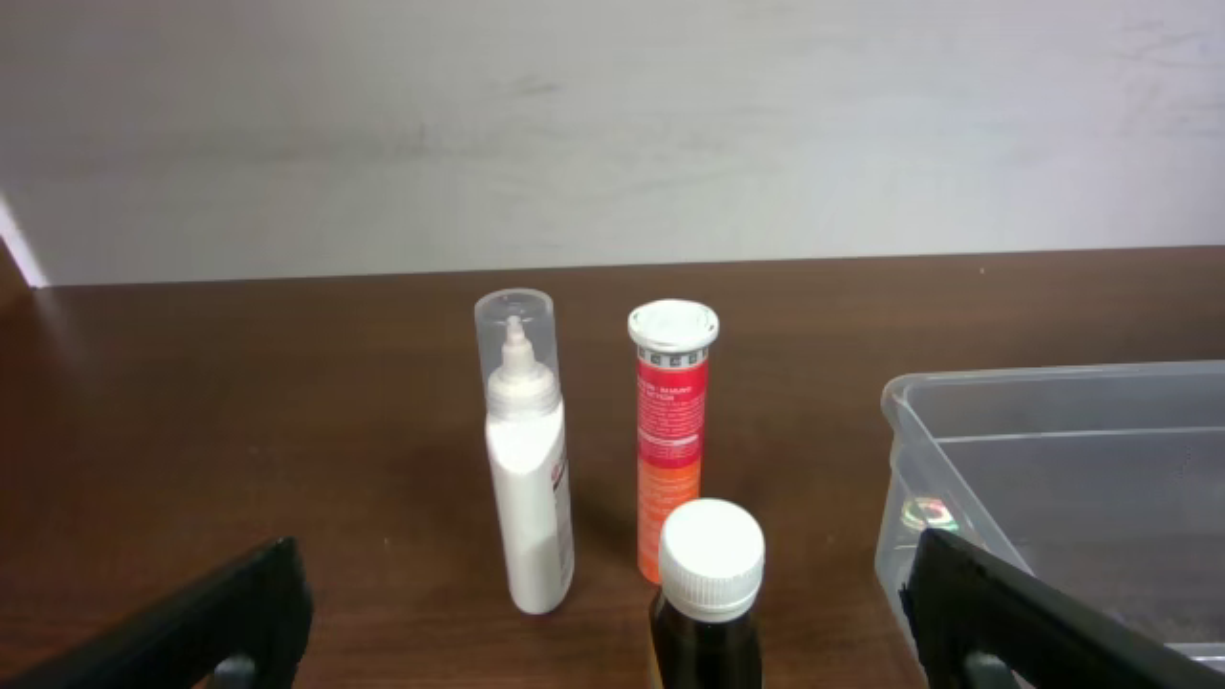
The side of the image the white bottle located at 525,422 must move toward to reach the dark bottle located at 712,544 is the right.
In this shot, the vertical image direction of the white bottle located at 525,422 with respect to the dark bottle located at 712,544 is up.
